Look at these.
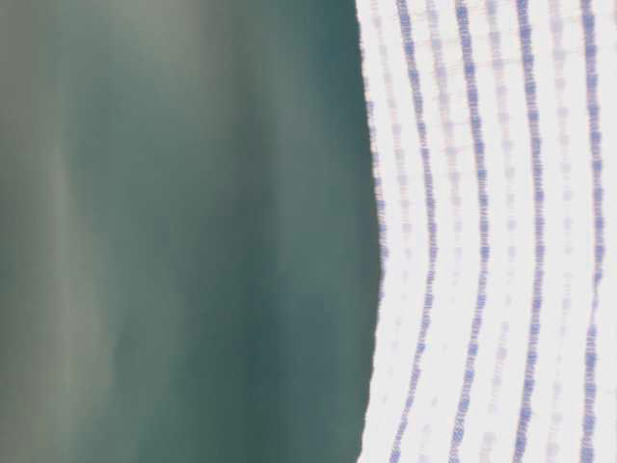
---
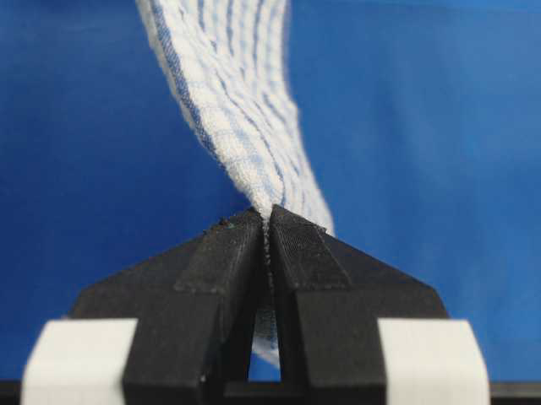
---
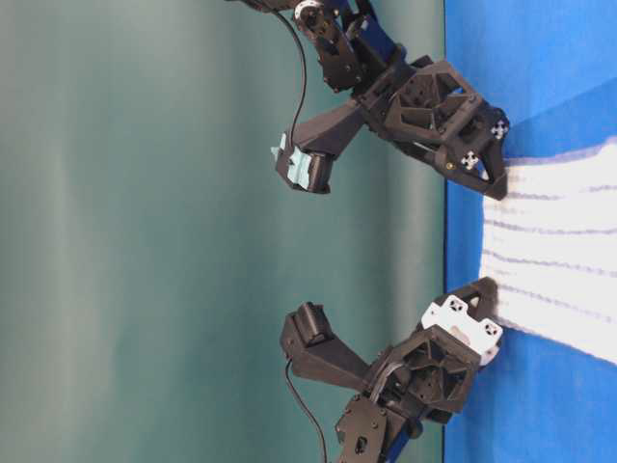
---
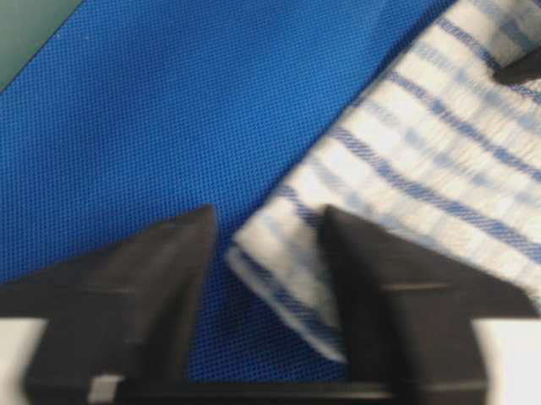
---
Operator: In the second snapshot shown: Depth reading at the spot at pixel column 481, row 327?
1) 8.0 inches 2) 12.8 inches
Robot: 2) 12.8 inches
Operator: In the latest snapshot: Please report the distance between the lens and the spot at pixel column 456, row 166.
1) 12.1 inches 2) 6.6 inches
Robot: 2) 6.6 inches
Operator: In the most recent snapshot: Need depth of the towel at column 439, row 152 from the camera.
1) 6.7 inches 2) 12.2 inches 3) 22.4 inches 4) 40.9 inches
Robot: 1) 6.7 inches
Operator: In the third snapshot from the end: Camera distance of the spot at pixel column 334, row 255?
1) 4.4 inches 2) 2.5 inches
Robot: 1) 4.4 inches
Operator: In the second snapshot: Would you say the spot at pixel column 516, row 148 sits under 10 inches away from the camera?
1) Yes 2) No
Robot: 2) No
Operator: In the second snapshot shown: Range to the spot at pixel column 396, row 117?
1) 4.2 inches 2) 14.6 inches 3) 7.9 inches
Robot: 2) 14.6 inches
